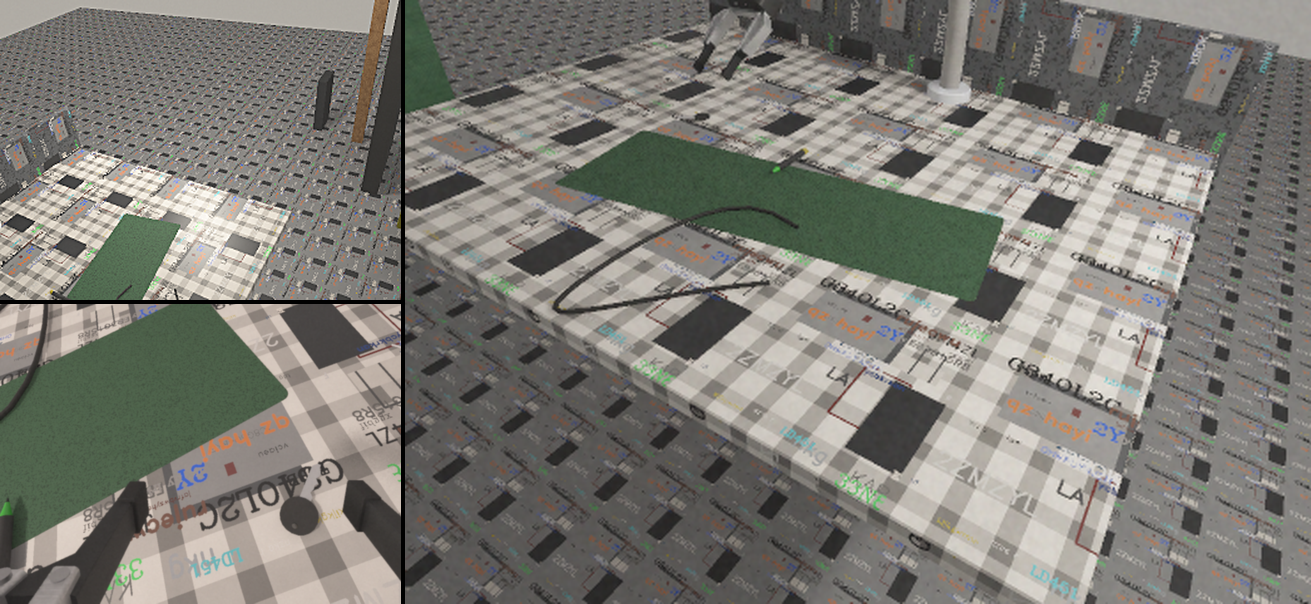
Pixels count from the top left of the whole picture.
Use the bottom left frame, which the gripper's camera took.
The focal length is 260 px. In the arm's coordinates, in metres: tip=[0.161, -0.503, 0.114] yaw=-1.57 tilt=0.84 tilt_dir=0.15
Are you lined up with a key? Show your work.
Key: pixel (302, 507)
Going straight down, the gripper lands at: (256, 527)
Gap right in the picture ~ 0.034 m
Gap up in the picture ~ 0.012 m
Picture right, in the arm's axes = (cos(yaw), sin(yaw)) = (cos(-1.57), sin(-1.57)) = (0.001, -1.000)
Picture up, in the arm's axes = (-sin(yaw), cos(yaw)) = (1.000, 0.001)
Move = gap right * picture right + gap up * picture up = 0.034 * (0.001, -1.000) + 0.012 * (1.000, 0.001) = (0.012, -0.034) m
Goal = tip + move = (0.161, -0.503) + (0.012, -0.034) = (0.173, -0.537) m
Length of the move = sqrt(0.012**2 + (-0.034)**2) = 0.036 m
Lined up (within 0.02 m)? 0.036 >= 0.02, so no
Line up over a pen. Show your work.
Pen: pixel (6, 535)
Going straight down, the gripper lands at: (256, 527)
Gap right in the picture ~ -0.206 m
Gap up in the picture ~ -0.001 m
Picture right, in the arm's axes = (cos(yaw), sin(yaw)) = (cos(-1.57), sin(-1.57)) = (0.001, -1.000)
Picture up, in the arm's axes = (-sin(yaw), cos(yaw)) = (1.000, 0.001)
Move = gap right * picture right + gap up * picture up = -0.206 * (0.001, -1.000) + (-0.001) * (1.000, 0.001) = (-0.001, 0.206) m
Goal = tip + move = (0.161, -0.503) + (-0.001, 0.206) = (0.160, -0.297) m
Length of the move = sqrt((-0.001)**2 + 0.206**2) = 0.206 m
Lined up already (within 0.02 m)? 0.206 >= 0.02, so no
